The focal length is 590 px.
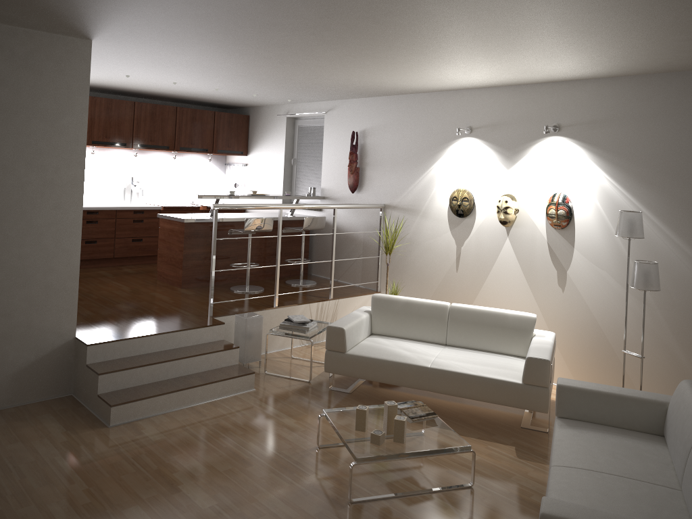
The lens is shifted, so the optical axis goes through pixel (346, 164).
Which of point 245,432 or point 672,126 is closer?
point 245,432

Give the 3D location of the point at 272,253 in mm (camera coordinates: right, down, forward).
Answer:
(-943, 1133, 7537)

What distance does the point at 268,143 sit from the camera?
29.1 ft

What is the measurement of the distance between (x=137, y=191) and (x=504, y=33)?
6.26m

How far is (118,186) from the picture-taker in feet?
27.9

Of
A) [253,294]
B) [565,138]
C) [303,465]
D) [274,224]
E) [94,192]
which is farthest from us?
[94,192]

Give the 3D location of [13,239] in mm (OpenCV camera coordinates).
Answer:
(-2446, 550, 4357)

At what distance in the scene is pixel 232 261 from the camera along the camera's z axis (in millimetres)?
7132

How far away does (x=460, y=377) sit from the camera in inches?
177

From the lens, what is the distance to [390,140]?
7.06m

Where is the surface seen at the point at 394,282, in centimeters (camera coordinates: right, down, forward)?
(52, 127, 635)

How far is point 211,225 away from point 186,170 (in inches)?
100

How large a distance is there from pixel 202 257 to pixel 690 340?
193 inches

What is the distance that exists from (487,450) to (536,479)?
424 mm

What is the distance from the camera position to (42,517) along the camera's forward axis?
3043 millimetres

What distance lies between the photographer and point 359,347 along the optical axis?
498 cm

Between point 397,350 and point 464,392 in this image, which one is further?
point 397,350

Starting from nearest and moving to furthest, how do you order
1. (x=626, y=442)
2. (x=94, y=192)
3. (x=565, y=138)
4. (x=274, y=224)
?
1. (x=626, y=442)
2. (x=565, y=138)
3. (x=274, y=224)
4. (x=94, y=192)

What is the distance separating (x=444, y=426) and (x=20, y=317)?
10.4ft

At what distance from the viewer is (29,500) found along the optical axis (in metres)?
3.19

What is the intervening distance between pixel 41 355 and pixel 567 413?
12.5 feet

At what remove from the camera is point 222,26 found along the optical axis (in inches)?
158
